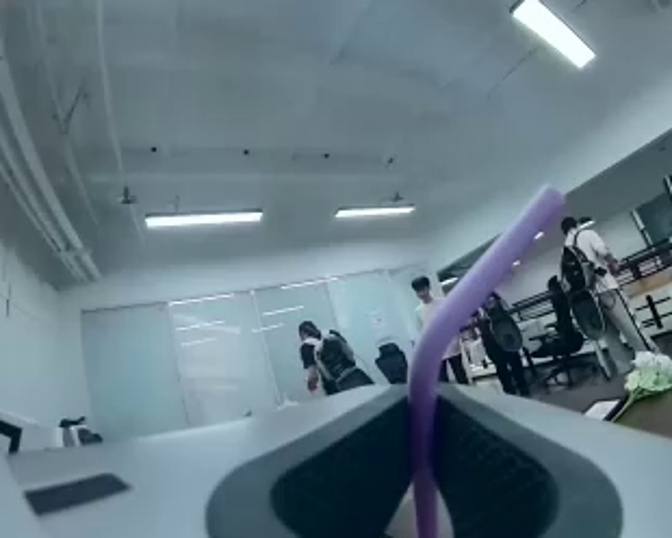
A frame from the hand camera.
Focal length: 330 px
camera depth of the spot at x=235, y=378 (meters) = 4.41
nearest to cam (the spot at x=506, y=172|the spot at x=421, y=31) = spot at x=421, y=31
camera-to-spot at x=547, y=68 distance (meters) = 3.03
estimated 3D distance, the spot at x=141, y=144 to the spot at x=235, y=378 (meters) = 3.02
